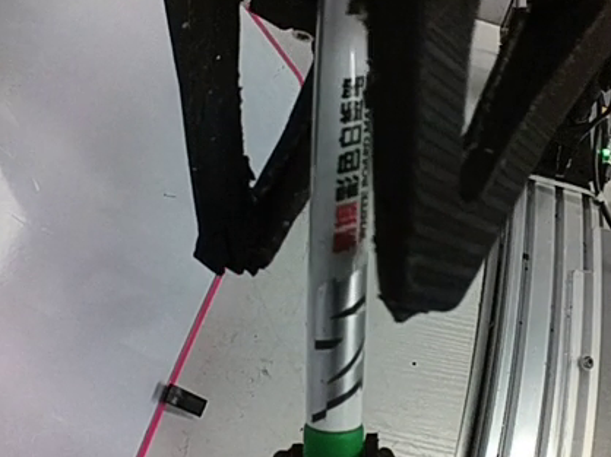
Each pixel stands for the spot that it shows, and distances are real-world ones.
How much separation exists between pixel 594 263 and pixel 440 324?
156mm

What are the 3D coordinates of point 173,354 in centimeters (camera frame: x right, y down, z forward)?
(-9.1, 8.6, 32.5)

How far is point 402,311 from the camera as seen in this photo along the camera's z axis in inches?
2.48

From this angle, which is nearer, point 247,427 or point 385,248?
point 385,248

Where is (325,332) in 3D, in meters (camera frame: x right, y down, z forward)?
(0.003, 0.017, 0.079)

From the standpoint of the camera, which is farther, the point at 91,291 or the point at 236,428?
the point at 236,428

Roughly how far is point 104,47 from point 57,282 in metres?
0.150

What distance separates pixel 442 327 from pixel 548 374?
94mm

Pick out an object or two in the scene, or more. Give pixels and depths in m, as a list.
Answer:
- dry-erase marker (334, 362): 0.079 m

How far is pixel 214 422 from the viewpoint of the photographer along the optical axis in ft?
1.100

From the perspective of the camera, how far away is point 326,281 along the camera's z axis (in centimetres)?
7.8

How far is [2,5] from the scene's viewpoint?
23.0 cm

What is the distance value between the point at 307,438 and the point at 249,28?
38.1 centimetres

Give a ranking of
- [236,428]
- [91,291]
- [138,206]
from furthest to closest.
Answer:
[236,428]
[138,206]
[91,291]

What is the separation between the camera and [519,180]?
6.9cm

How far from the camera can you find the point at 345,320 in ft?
0.258

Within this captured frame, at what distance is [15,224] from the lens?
24.5 cm

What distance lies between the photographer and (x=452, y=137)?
5.9 centimetres
